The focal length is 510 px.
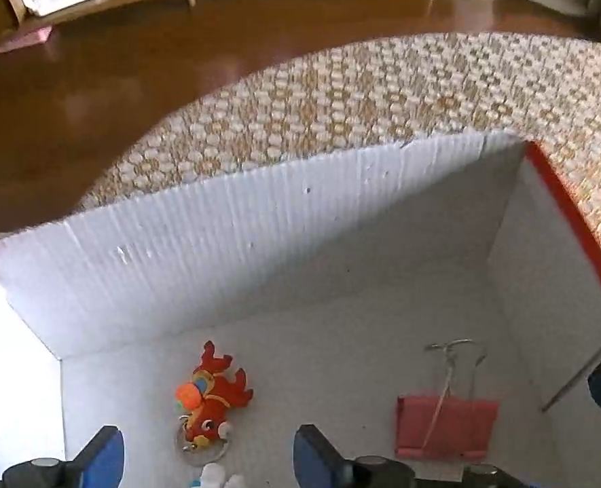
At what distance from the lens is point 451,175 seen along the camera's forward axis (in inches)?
9.51

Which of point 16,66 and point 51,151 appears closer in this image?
point 51,151

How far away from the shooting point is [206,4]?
1.551m

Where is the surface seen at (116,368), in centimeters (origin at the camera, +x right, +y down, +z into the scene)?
(-10.5, 7.1, 27.2)

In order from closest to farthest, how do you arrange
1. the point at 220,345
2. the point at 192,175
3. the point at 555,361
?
1. the point at 555,361
2. the point at 220,345
3. the point at 192,175

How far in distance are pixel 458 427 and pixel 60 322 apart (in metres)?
0.215

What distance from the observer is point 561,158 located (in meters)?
0.378

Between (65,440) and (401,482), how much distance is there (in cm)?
22.2

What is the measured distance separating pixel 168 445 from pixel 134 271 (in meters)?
0.094

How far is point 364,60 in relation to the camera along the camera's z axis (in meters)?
0.455

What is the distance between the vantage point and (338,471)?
0.104 meters

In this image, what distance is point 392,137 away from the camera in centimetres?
38.7

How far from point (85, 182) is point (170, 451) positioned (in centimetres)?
99.1

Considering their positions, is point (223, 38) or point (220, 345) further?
point (223, 38)

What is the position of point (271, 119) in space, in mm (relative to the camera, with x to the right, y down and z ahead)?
(-21, -101, 404)

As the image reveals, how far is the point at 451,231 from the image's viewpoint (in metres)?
0.274

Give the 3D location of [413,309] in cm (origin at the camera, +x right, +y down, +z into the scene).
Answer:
(6.7, 3.7, 29.2)

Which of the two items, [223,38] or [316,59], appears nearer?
[316,59]

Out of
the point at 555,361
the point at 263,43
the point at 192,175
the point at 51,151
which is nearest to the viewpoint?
the point at 555,361

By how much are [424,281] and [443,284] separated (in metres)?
0.012

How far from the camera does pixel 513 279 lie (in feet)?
0.893

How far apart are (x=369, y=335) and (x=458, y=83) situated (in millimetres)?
271

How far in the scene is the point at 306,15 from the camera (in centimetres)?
147.7
